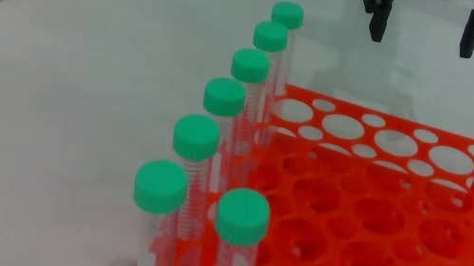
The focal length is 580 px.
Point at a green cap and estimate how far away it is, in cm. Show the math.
Pixel: (242, 212)
Edges: (243, 189), (243, 245)
Apparent size = 245 - 189 = 56 px
Real size: about 2.2 cm
Distance from the camera = focal length * real size / apparent size = 580 * 2.2 / 56 = 22.8 cm
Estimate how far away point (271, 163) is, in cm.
35.4
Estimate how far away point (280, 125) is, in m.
0.38
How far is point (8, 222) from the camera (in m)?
0.35
